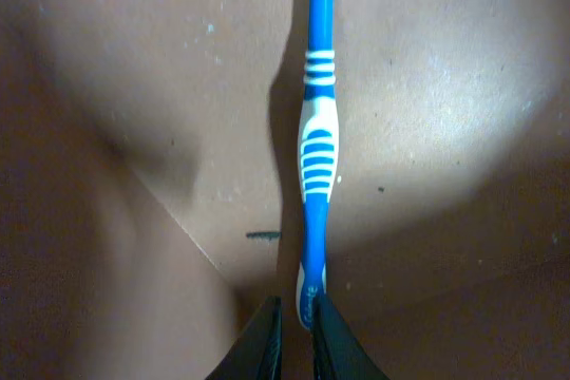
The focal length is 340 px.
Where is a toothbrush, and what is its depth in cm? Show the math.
Pixel: (318, 130)
Edges: (297, 164), (335, 164)
Size in the image = 335 − 297 = 38 px
Physical size ≈ 1.3 cm
Distance = focal length × physical size ÷ size in the image = 340 × 1.3 ÷ 38 = 11.6 cm
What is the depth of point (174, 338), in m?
0.115
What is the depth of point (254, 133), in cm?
11.9
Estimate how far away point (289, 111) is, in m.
0.115
